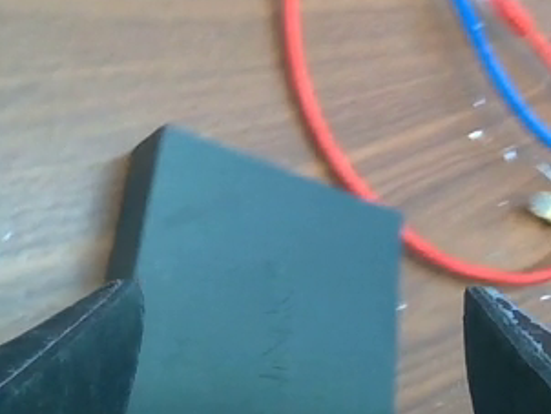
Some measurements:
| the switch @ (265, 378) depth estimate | 21.8 centimetres. |
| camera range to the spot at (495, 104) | 36.1 centimetres. |
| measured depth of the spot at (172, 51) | 26.0 centimetres. |
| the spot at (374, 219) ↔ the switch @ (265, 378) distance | 7.4 centimetres. |
